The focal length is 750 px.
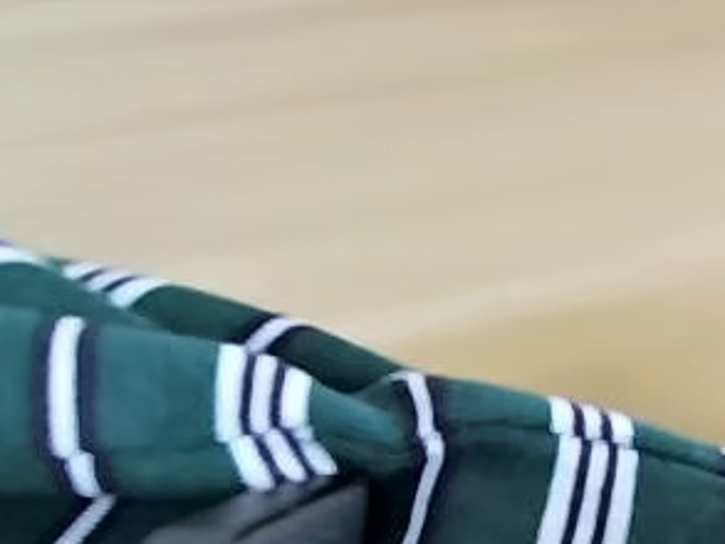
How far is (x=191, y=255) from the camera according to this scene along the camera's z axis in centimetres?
14.0

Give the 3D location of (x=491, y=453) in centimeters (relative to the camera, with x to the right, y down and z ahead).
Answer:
(1.5, 2.2, 8.8)

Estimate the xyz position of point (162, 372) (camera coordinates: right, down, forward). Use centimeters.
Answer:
(-2.1, 1.1, 8.6)

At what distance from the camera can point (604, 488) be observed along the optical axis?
85mm

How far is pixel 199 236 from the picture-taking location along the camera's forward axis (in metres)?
0.143

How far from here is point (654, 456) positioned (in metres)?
0.088

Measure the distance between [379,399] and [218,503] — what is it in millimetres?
23

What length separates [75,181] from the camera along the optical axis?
0.156m

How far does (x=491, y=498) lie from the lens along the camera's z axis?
85 mm

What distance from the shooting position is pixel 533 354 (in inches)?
4.66

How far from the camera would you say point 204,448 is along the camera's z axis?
0.277 feet

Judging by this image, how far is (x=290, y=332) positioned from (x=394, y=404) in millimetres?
23

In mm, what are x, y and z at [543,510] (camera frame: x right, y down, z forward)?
(21, 28, 83)

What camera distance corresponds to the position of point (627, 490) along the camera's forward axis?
85 mm
